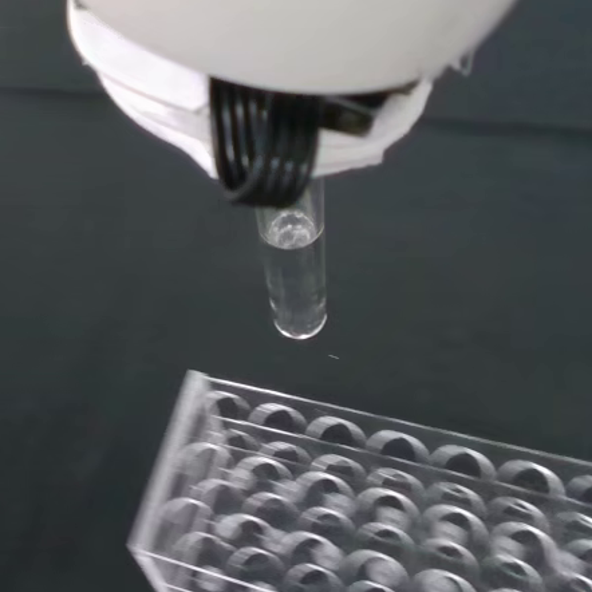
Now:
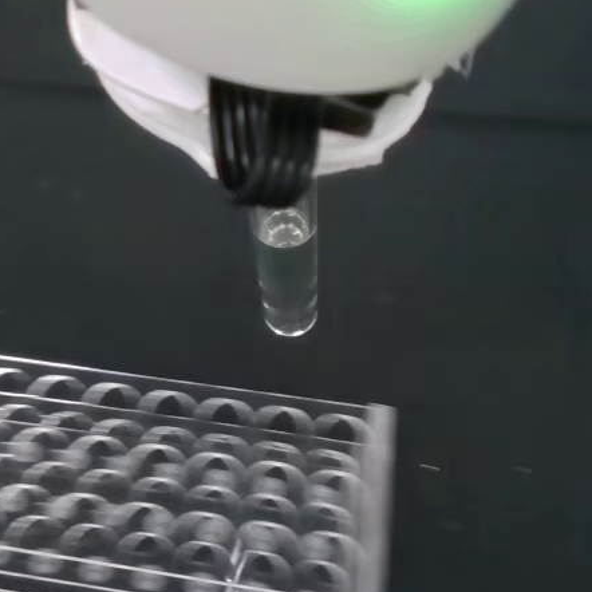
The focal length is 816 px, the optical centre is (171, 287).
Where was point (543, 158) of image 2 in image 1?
out of view
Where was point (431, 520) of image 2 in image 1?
out of view
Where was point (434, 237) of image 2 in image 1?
out of view
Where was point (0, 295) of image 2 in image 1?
[348, 342]
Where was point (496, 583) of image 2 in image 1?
out of view
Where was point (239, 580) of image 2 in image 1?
out of view
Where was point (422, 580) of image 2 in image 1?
out of view
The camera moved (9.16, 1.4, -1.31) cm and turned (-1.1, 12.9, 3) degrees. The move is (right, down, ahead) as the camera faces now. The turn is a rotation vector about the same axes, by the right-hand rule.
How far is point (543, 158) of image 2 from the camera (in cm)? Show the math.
In image 1: out of view, so can't triangulate
Depth ~ 51.0 cm
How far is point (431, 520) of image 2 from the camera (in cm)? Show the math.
In image 1: out of view, so can't triangulate
Depth ~ 38.2 cm
